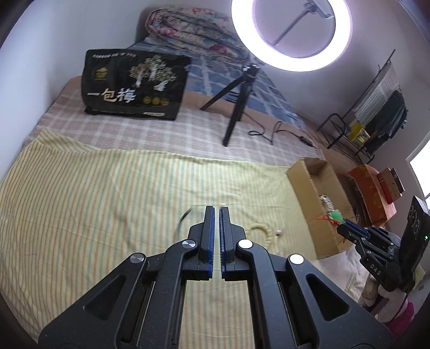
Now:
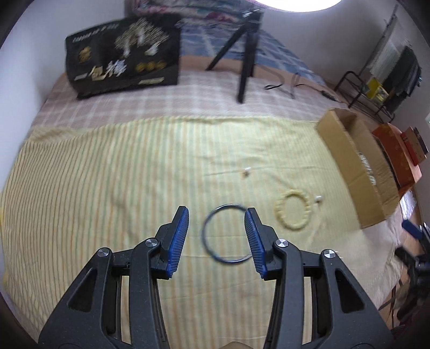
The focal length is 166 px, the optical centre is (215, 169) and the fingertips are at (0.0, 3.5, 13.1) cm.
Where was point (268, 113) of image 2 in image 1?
[247, 158]
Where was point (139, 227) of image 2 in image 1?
[136, 239]
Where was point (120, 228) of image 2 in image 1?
[120, 238]
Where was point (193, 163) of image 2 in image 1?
[182, 195]
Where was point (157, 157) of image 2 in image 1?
[155, 186]
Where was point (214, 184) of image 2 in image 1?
[196, 214]
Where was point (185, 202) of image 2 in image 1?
[174, 224]
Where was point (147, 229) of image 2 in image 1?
[143, 242]
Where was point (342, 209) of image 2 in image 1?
[299, 242]
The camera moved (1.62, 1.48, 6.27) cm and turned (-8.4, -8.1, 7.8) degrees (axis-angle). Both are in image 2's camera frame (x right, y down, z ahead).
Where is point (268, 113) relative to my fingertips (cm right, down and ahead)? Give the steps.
Same point in image 1: (247, 158)
Lens distortion: too large to triangulate
Estimated depth: about 30.1 cm
Right of the camera: about 10.4 cm
Down from the camera: about -11.1 cm
Offset = (right, down, depth) - fingertips = (10.4, -11.1, 30.1) - (0.0, 3.5, 13.1) = (10.4, -14.6, 17.0) cm
Between the fingers? no
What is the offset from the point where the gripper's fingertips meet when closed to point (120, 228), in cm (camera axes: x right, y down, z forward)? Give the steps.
Same point in image 1: (120, 238)
Lens distortion: large, but it has little effect on this depth
Without the rotation = (120, 238) rotated by (8.4, 8.1, -7.8) degrees = (160, 217)
Shift in x = 160 - 120 = 40 px
Pixels from centre = 160 - 215 = -55 px
Depth = (focal length * move right - pixels from centre * move ahead) / shift = (166 * 1.62 - (-55) * 6.27) / 40 = (268.92 - (-344.85)) / 40 = 613.77 / 40 = 15.3 cm
Right of the camera: about -10.5 cm
Down from the camera: about 6.6 cm
Offset = (right, down, depth) - fingertips = (-10.5, 6.6, 15.3) - (0.0, 3.5, 13.1) = (-10.5, 3.1, 2.2) cm
Between the fingers? no
